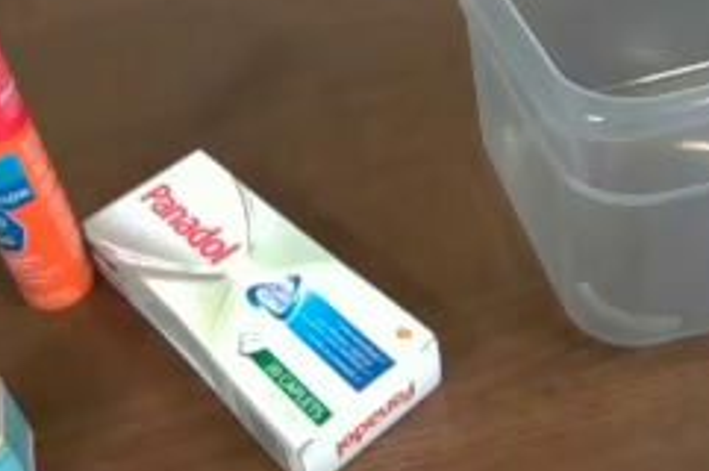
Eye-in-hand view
<question>the small white box, width
(A) 0.052 m
(B) 0.325 m
(C) 0.096 m
(D) 0.176 m</question>
<answer>(A)</answer>
<question>distance from camera to the small white box?
(A) 1.111 m
(B) 0.131 m
(C) 0.267 m
(D) 0.545 m</question>
<answer>(C)</answer>
